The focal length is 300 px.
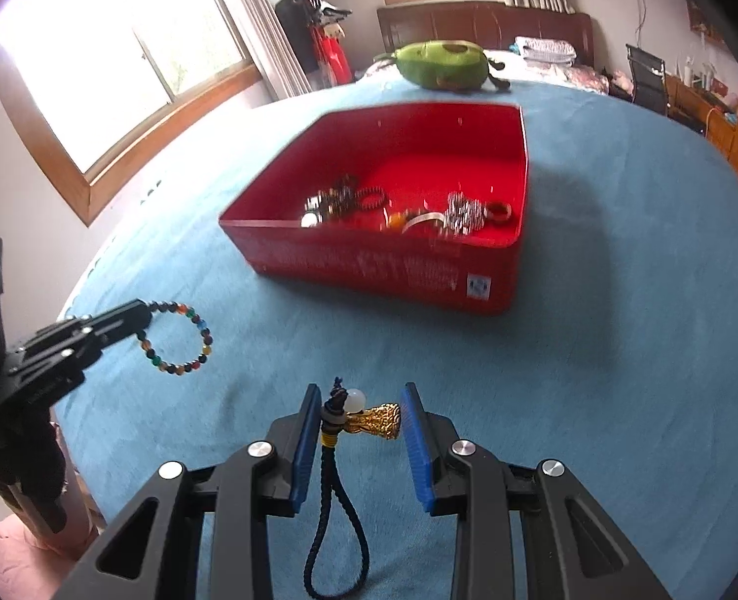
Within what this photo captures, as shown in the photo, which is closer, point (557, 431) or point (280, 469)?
point (280, 469)

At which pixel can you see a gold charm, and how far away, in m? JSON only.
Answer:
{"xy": [377, 419], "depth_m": 0.116}

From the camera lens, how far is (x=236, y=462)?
0.065 metres

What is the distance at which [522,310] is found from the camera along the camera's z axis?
0.647ft

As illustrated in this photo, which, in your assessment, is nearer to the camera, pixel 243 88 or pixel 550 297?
pixel 550 297

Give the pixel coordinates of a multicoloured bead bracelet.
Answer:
[205, 335]

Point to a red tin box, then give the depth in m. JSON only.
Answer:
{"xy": [375, 269], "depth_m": 0.210}

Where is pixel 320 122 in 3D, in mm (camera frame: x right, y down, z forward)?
(-61, -231, 342)

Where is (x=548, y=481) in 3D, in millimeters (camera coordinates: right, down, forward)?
(47, 46, 57)

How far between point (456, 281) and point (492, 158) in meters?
0.217

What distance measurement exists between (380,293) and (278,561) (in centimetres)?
21.0

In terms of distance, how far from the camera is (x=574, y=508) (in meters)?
0.048

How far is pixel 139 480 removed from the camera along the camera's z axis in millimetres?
185

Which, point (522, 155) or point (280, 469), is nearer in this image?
point (280, 469)

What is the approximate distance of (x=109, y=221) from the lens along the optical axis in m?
1.004

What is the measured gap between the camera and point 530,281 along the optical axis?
0.208 metres

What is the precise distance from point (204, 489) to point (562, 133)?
1.631 feet

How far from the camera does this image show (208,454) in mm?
191

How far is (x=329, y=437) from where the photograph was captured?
11.6 centimetres

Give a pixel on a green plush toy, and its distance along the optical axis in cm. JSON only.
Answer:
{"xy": [442, 65], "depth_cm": 42.5}

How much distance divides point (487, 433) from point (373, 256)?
0.438 feet
